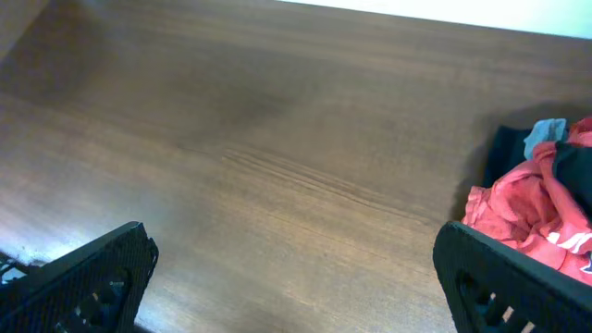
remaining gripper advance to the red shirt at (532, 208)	10in
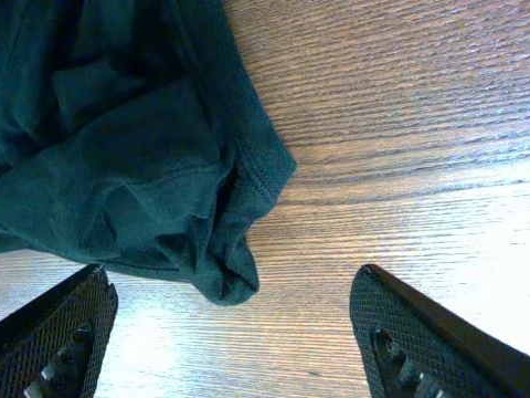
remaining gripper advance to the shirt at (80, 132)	4in
